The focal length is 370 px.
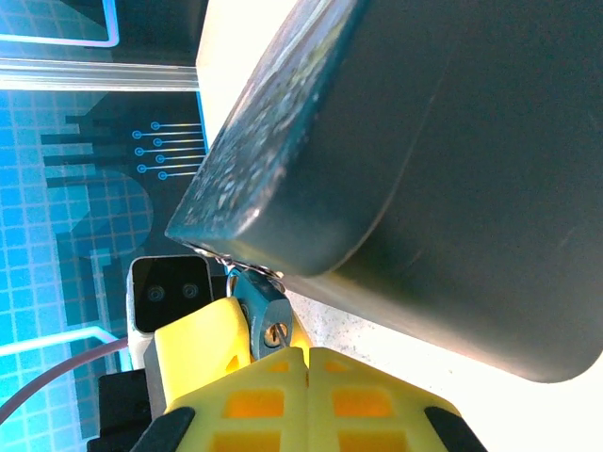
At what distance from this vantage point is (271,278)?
0.12 metres

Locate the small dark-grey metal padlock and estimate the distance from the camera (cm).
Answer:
[266, 309], 11.6 cm

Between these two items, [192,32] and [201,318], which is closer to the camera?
[201,318]

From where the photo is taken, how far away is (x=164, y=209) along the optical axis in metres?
0.77

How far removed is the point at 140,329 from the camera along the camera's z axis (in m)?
0.19

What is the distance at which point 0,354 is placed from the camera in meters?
0.63

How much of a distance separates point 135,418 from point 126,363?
2.075ft

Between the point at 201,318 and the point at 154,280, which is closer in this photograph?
the point at 201,318

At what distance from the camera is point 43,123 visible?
0.70 m

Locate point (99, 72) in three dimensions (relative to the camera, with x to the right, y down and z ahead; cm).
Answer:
(-40.5, -31.5, 72.7)

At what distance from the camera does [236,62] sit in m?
0.49

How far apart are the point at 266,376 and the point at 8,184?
0.81 metres

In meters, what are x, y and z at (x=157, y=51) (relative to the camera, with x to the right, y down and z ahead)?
(-0.288, -0.355, 0.727)

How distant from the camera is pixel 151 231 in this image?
0.75m

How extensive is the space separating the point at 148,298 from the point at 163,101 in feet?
2.34

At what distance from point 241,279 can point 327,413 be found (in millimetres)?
73

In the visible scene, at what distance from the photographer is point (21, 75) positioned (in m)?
0.68

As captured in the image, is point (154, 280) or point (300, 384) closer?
point (300, 384)
